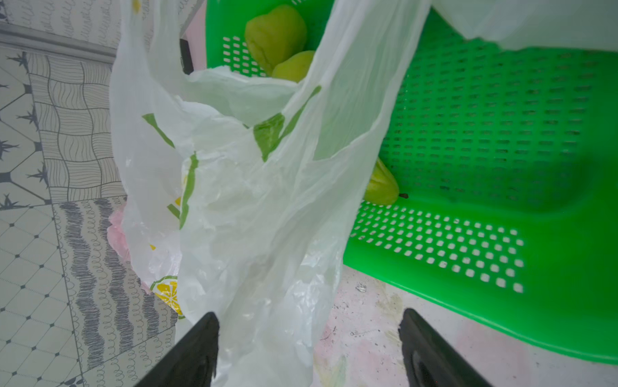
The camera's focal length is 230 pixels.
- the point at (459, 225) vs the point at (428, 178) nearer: The point at (459, 225)
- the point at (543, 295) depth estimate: 0.12 m
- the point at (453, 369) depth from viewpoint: 0.06 m
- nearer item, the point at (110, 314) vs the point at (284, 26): The point at (284, 26)
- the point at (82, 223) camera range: 0.52 m
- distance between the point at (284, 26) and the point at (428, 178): 0.21 m
